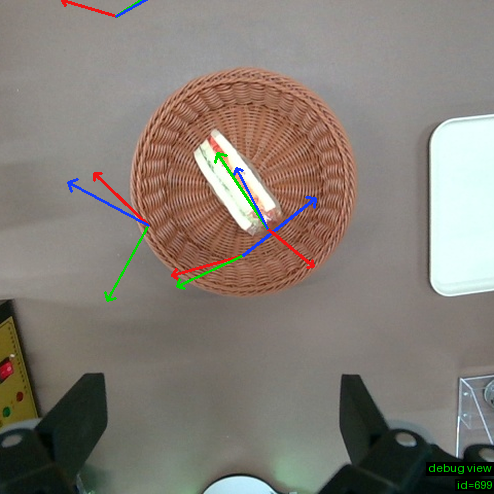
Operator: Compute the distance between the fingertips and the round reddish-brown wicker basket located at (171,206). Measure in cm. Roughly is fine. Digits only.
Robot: 43
